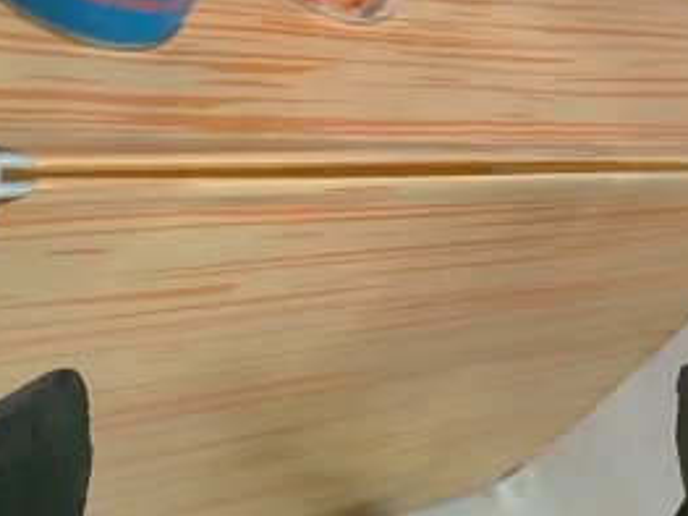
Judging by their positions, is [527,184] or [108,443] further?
[108,443]

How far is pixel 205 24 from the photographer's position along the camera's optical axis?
1.054 ft

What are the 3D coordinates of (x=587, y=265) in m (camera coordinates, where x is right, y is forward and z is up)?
(0.101, 0.418, -0.003)

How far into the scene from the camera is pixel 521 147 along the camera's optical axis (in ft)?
1.12

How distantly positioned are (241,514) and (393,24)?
0.842 ft

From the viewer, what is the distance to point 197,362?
353 mm

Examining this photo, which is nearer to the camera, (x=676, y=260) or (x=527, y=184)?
(x=527, y=184)

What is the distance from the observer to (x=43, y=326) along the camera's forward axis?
295 mm

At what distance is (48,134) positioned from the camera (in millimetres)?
253

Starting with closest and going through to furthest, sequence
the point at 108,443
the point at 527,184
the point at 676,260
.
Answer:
the point at 527,184, the point at 108,443, the point at 676,260

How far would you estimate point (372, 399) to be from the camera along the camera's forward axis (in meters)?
0.45

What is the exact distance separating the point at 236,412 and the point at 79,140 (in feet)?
0.56

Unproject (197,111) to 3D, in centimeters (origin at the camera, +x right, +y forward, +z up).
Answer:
(-4.0, 28.6, 4.1)

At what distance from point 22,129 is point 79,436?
123 millimetres

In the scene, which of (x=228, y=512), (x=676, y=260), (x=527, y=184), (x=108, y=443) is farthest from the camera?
(x=228, y=512)

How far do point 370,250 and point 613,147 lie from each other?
0.10m

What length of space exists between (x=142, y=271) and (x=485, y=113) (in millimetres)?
131

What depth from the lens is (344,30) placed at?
1.168 feet

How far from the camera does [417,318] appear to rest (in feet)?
1.30

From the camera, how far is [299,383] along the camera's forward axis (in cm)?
40.2

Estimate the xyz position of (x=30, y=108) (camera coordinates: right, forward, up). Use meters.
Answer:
(-0.078, 0.257, 0.037)

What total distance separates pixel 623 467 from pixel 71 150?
56.8 centimetres

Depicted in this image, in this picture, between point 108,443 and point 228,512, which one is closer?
point 108,443
